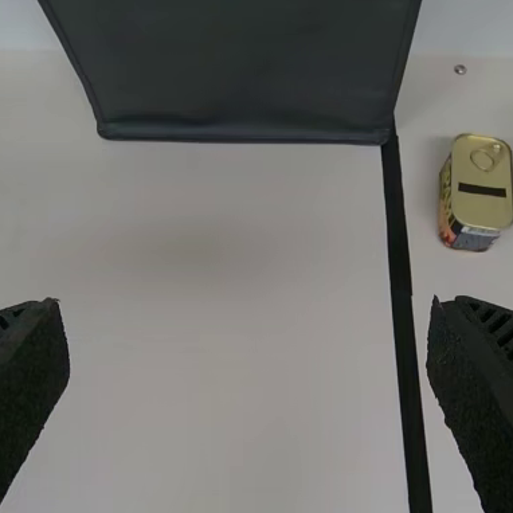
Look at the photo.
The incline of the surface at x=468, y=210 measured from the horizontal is 1°.
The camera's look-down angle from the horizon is 63°.
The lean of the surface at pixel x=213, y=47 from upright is 2°.
